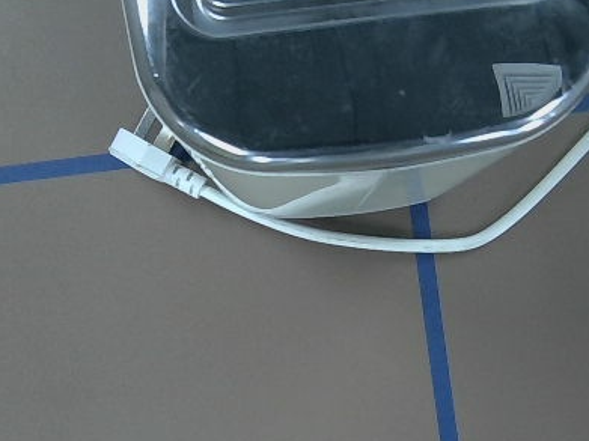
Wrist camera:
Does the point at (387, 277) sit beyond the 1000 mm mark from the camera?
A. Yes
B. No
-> B
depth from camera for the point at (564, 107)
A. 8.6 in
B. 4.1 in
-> A
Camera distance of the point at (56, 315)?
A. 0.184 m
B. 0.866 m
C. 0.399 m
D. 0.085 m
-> C
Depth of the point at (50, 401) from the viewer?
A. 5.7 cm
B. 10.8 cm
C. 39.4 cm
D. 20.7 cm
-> C
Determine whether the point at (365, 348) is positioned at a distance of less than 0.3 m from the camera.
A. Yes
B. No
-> B
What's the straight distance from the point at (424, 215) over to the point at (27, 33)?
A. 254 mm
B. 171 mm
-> A
